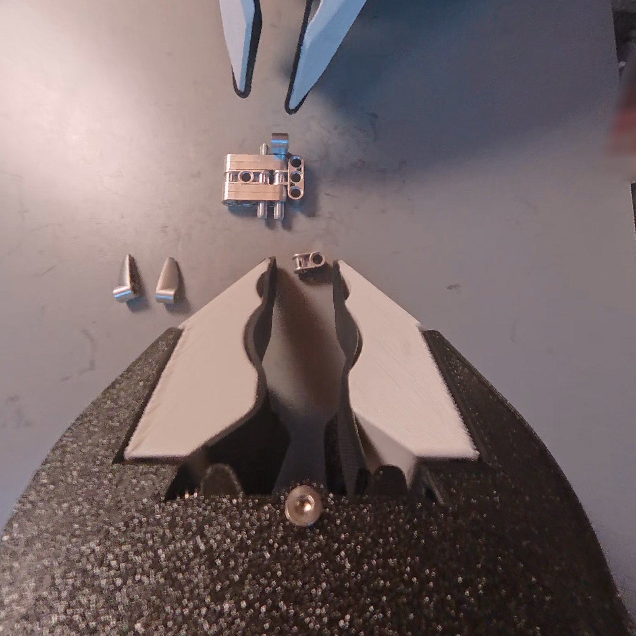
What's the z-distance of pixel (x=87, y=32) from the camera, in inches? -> Roughly 6.6 inches.
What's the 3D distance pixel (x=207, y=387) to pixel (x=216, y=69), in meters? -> Roughly 0.179 meters.
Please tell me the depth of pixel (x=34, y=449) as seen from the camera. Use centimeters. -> Roughly 13.8 centimeters.
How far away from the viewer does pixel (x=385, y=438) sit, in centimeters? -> Roughly 6.9 centimeters.
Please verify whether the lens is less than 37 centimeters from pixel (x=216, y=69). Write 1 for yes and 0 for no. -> 1
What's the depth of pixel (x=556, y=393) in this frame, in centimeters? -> Roughly 15.1 centimeters.
